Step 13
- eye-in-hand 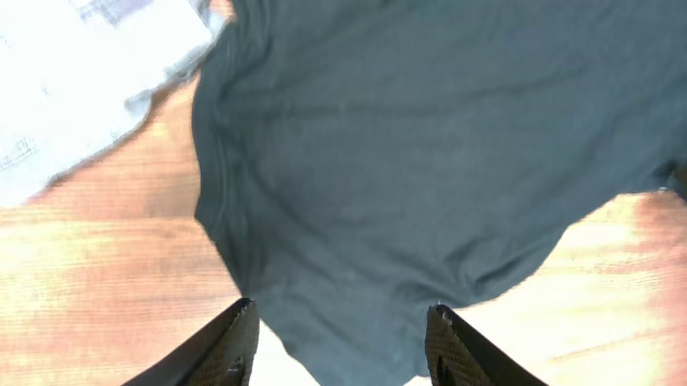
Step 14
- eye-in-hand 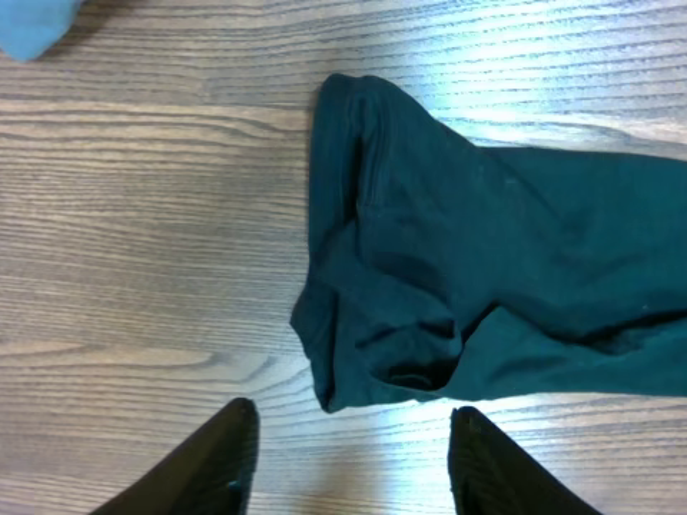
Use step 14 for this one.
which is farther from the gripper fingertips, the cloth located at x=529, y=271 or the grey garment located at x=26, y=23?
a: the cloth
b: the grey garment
b
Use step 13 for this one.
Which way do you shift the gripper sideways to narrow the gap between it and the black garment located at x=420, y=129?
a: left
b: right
b
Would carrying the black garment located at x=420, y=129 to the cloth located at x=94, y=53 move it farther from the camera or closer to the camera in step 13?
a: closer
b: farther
a
